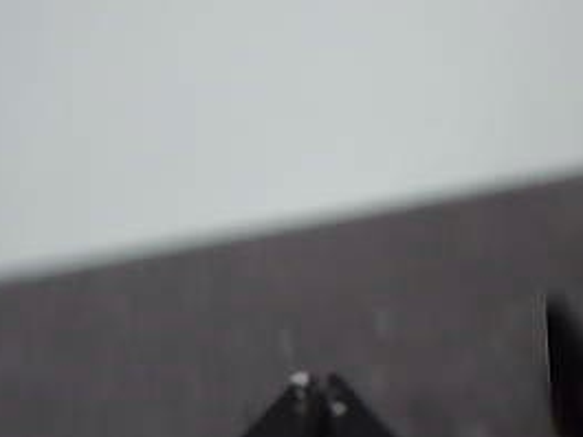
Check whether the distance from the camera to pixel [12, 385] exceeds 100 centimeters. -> no
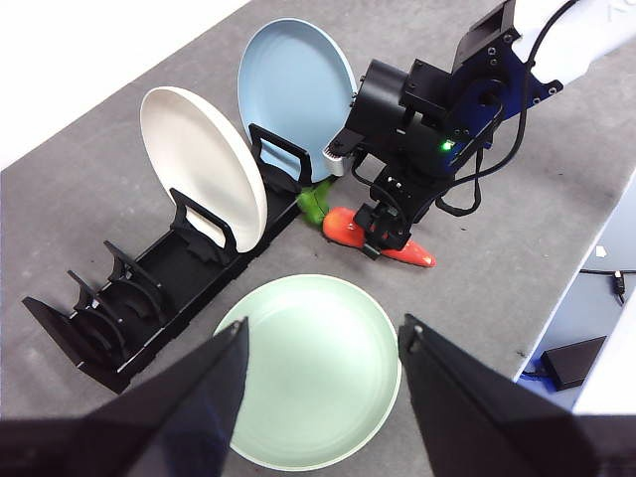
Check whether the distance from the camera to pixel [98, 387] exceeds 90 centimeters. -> no
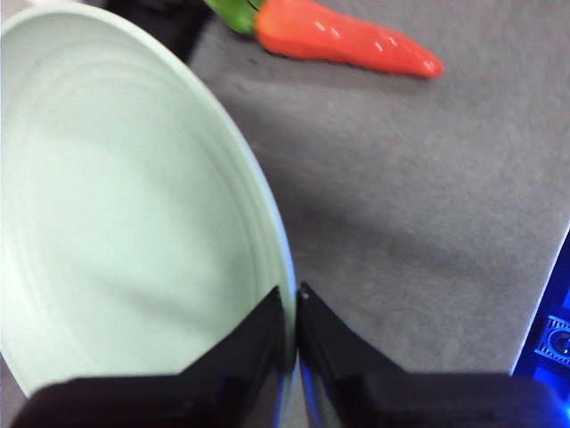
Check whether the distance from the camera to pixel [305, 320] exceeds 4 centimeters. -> yes
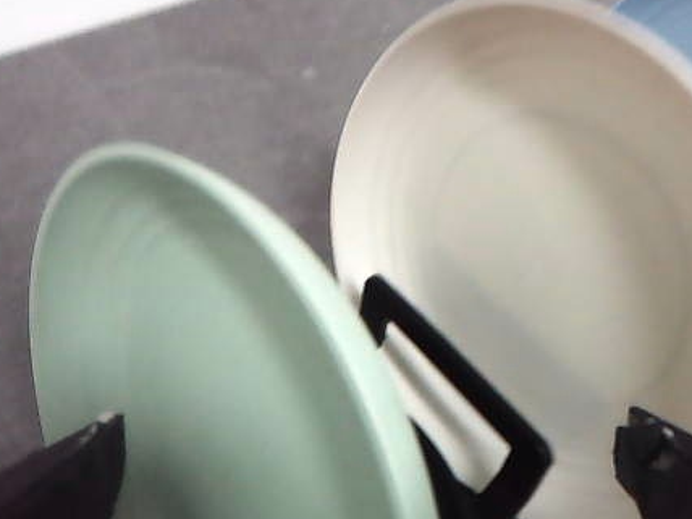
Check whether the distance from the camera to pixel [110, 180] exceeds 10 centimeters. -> yes
